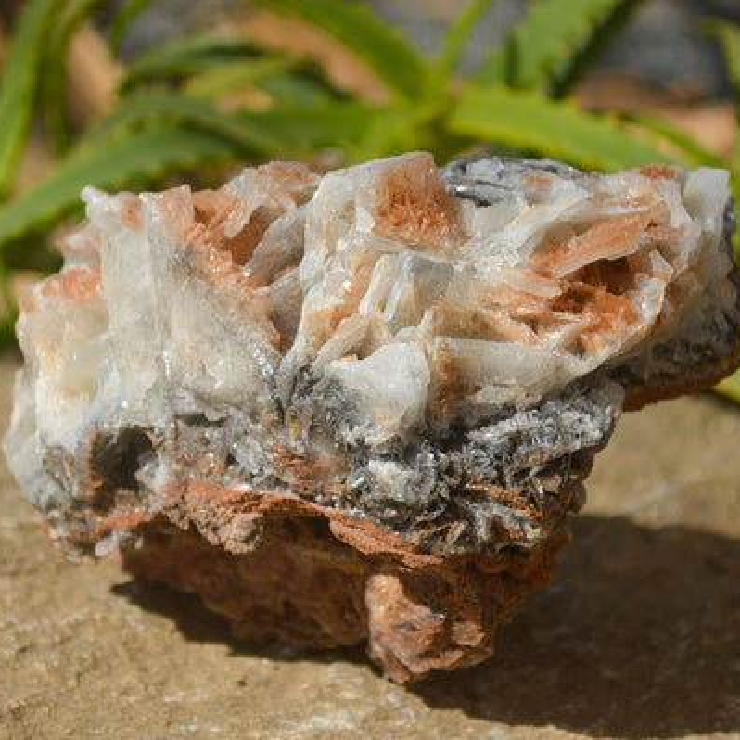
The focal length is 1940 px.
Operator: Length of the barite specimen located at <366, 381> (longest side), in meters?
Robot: My estimate is 0.11 m.
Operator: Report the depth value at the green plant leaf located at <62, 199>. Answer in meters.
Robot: Estimated at 0.47 m.
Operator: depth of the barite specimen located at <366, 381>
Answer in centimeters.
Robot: Approximately 28 cm.
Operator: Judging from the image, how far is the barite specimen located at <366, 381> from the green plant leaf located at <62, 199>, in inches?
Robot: That's roughly 8 in.
